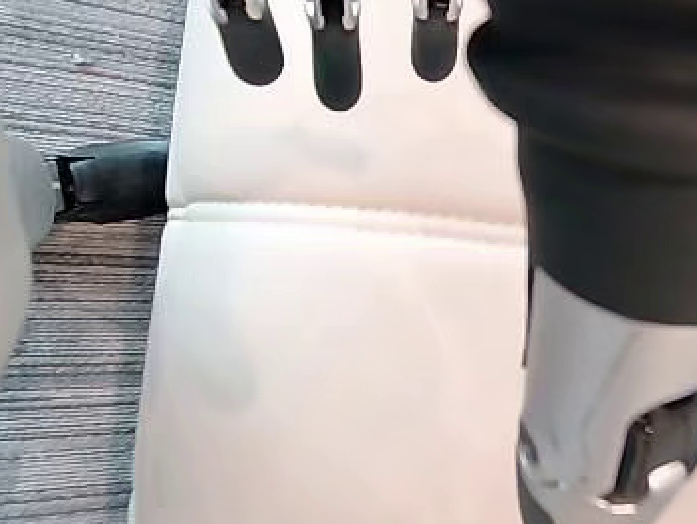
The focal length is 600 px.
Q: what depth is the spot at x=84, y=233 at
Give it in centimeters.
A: ~60.9 centimeters
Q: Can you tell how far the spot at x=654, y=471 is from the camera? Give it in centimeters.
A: ~7.5 centimeters
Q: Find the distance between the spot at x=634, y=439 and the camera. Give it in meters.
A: ~0.072 meters
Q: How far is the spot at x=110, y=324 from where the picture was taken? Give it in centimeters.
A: ~61.6 centimeters
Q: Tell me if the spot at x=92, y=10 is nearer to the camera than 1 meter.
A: yes
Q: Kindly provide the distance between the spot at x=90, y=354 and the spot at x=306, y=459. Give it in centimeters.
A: ~43.0 centimeters
